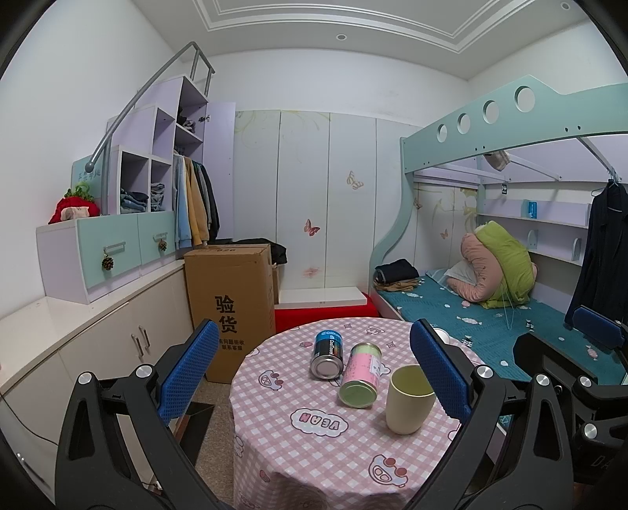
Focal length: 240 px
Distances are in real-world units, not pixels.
Tell me the distance between point (302,409) and point (163,218).
117.7 cm

How far away from the viewer does point (302,409) sit?
36.3 cm

Checking: how far is point (204,285) from my camera right now?
117.1 cm

How far is point (336,46) located from point (129,155)?
200.2 cm

Nearer to camera: point (129,155), or point (336,46)?
point (129,155)

Depth to point (214,67), please.
159.2 cm

